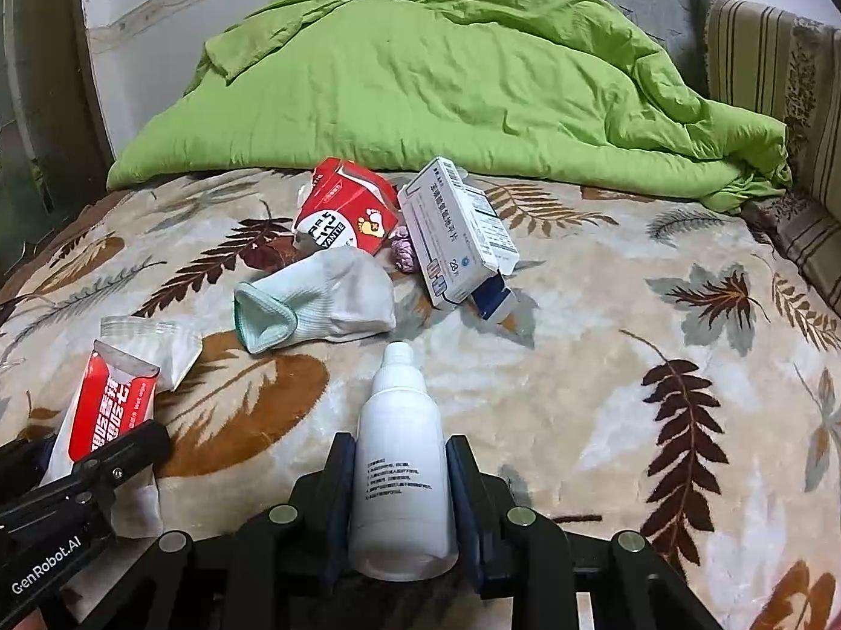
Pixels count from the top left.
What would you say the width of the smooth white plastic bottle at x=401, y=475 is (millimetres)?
Approx. 26 mm.
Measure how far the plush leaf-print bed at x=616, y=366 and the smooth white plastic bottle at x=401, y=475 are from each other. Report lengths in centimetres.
Approx. 16.2 cm.
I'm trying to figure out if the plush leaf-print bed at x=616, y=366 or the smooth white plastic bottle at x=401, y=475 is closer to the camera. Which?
The smooth white plastic bottle.
